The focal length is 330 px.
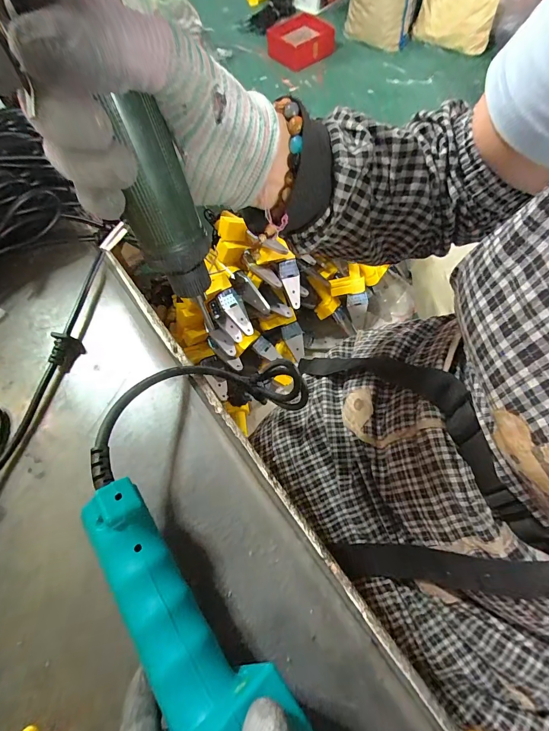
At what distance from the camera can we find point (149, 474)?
0.812 ft

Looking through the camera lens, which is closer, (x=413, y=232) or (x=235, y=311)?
(x=413, y=232)

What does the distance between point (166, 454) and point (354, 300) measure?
1.083 metres

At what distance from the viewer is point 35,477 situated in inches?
9.83

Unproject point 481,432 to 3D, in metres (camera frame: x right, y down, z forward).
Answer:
(0.158, 0.051, 0.255)

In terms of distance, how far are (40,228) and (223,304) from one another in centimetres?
65.6

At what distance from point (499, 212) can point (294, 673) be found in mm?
365

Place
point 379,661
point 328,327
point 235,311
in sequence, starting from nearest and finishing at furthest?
point 379,661 → point 235,311 → point 328,327

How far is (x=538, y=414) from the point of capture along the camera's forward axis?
0.542 ft

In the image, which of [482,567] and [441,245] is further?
[441,245]

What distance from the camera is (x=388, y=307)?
1296 millimetres

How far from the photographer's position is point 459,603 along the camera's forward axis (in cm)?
30.0

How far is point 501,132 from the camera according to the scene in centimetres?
21.9

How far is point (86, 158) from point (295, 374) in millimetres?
217

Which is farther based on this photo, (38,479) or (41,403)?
(41,403)

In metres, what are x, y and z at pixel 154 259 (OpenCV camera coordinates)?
(-0.072, -0.063, 0.198)

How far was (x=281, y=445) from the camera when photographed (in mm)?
431

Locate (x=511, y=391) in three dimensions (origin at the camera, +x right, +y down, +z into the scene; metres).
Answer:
(0.126, 0.014, 0.176)

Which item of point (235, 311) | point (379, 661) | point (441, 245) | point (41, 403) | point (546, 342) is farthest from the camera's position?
point (235, 311)

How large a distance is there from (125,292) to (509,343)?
1.009ft

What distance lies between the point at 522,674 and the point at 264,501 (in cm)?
29.0

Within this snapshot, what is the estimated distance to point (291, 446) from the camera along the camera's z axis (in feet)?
1.384

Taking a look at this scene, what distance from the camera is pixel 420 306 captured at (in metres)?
1.266
